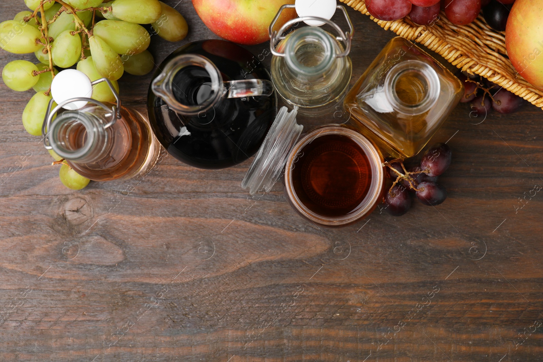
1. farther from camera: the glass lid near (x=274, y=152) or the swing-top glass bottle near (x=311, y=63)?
glass lid
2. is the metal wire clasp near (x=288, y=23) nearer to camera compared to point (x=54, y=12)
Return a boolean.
true
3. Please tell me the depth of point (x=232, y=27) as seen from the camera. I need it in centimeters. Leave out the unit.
41.1
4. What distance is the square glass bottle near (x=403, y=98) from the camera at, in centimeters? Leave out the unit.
37.1
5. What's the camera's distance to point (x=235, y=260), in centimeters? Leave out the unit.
46.8
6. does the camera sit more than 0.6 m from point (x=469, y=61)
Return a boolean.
false
